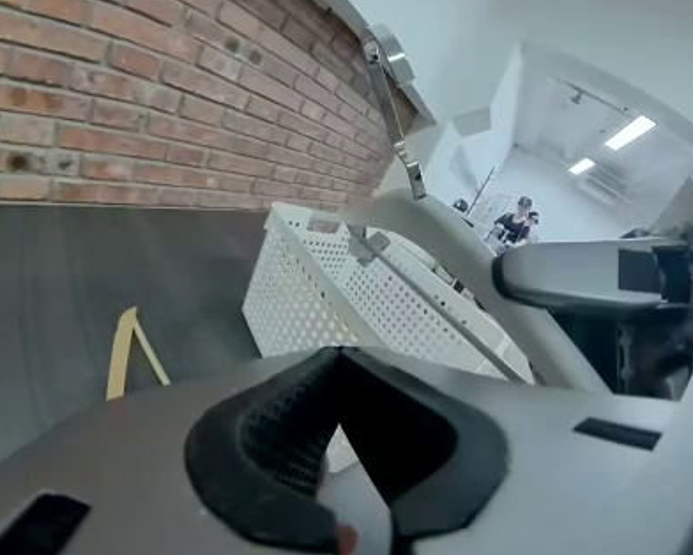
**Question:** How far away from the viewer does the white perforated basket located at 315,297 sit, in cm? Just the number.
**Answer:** 32

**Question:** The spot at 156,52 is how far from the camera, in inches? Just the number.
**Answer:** 13

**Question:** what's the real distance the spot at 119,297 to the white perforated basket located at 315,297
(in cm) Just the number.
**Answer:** 32

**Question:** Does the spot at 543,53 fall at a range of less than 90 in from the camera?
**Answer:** yes

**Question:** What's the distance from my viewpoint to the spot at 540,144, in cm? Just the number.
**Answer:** 426

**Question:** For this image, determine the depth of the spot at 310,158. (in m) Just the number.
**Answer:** 0.90

